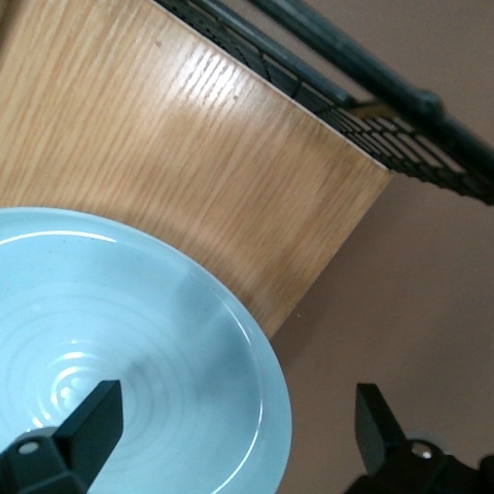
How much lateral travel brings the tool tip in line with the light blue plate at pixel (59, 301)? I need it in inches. Just about 3.0 inches left.
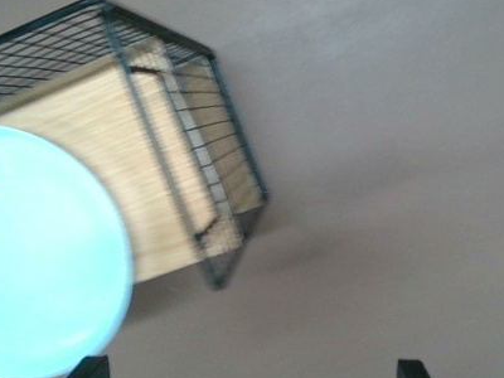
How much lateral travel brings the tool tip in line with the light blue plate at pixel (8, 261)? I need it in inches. Just about 7.5 inches left.
